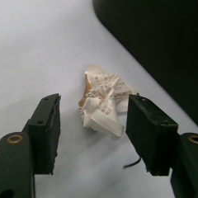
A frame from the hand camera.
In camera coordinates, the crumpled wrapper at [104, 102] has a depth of 96 mm.
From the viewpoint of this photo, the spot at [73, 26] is 145 mm away.
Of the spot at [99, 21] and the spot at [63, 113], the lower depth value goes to the spot at [63, 113].
